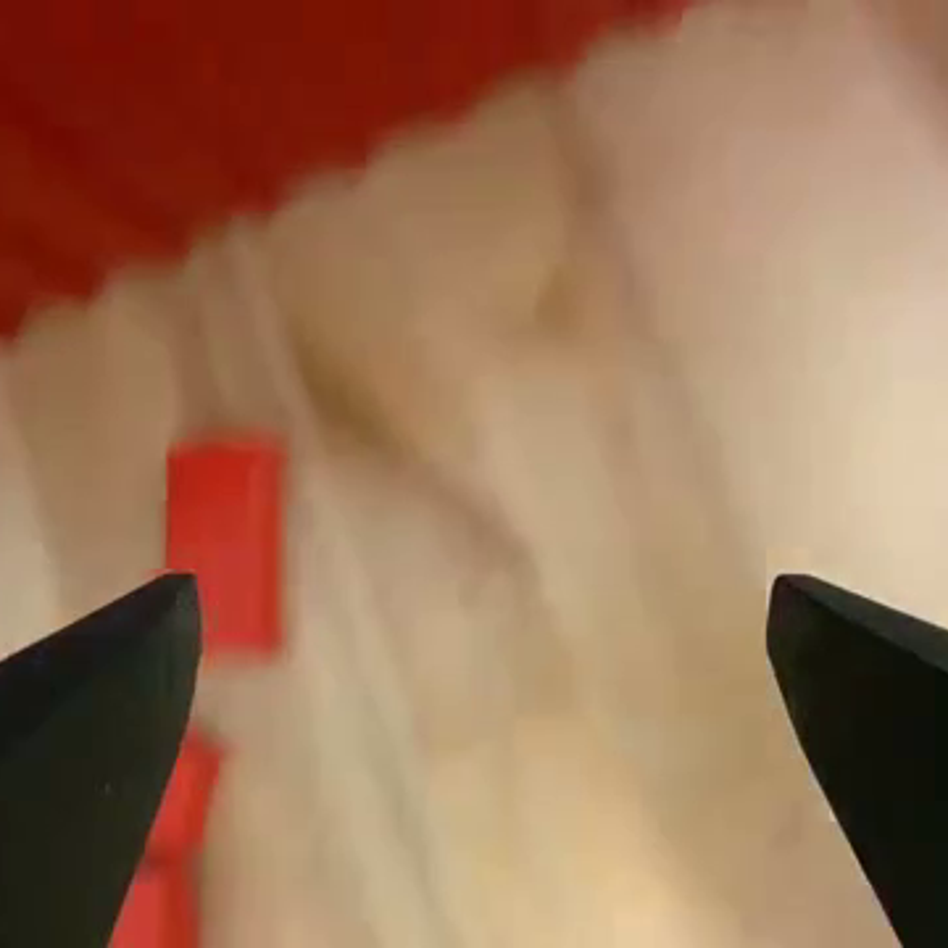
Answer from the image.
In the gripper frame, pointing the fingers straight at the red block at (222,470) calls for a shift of 65 mm to the left and 26 mm down.
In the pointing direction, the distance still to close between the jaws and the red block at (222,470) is 123 mm.
